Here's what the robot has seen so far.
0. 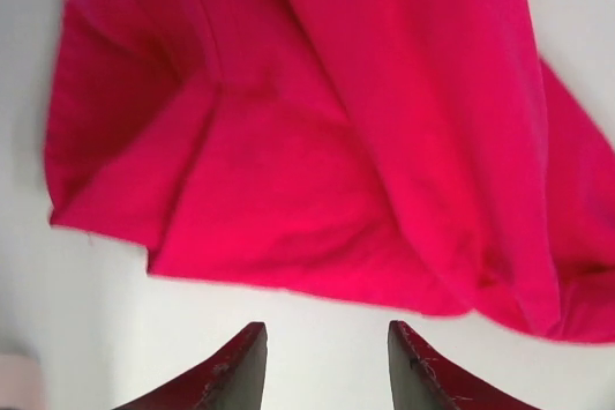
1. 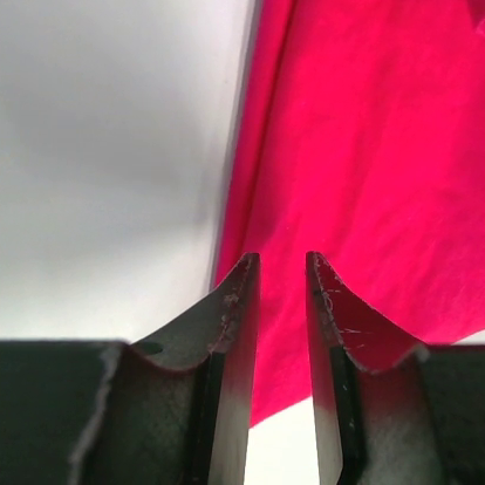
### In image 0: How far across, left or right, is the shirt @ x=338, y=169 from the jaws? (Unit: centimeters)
0.7 cm right

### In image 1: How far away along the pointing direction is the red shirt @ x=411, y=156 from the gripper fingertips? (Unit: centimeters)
about 5.6 cm

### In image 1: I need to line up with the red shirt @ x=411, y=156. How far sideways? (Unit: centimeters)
5.6 cm right

